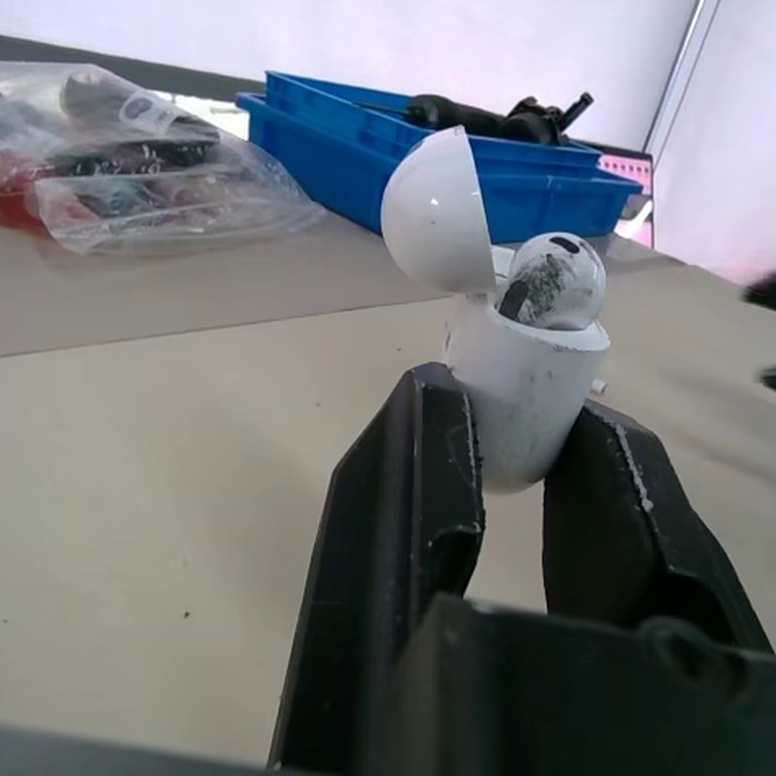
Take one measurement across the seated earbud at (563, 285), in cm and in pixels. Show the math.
Actual span ≈ 1.3 cm
Endpoints: (511, 266), (603, 300)
Span in pixels = √((603 − 511)² + (300 − 266)²) = 98 px
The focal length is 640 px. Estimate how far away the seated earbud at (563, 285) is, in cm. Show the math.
Depth = focal length × actual span / span in pixels = 640 × 1.3 / 98 = 8.5 cm
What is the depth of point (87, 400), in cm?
22.6
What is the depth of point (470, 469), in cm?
7.0
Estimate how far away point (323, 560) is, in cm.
6.6
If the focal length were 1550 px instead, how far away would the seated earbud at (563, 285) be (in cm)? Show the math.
Depth = focal length × actual span / span in pixels = 1550 × 1.3 / 98 = 20.6 cm
